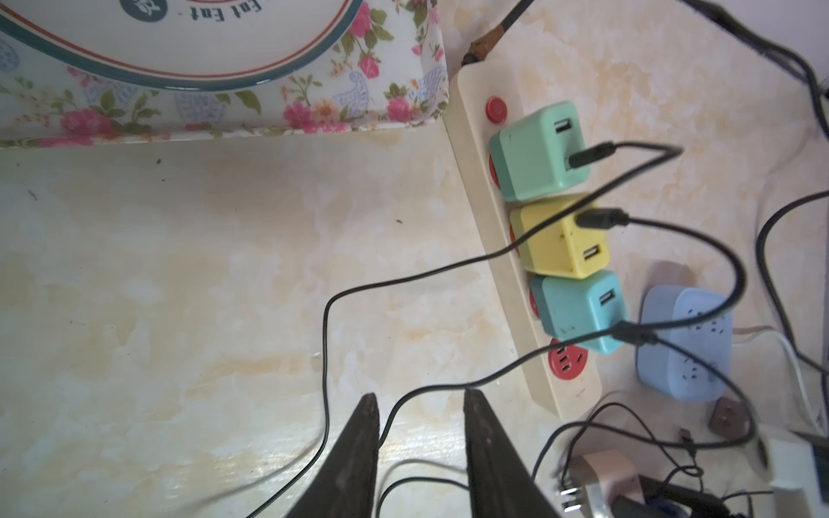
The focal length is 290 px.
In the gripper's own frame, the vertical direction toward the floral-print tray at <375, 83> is up.
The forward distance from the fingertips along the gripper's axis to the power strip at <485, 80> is 15.7 centimetres.
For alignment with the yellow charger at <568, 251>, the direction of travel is right.
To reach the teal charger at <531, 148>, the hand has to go right.
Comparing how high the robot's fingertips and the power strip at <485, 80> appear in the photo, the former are lower.
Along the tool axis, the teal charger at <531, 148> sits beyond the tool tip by 9.9 centimetres.
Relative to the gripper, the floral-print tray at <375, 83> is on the left.
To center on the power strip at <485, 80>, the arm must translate right.
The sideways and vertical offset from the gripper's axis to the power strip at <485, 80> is 4.5 centimetres right and 9.5 centimetres up.
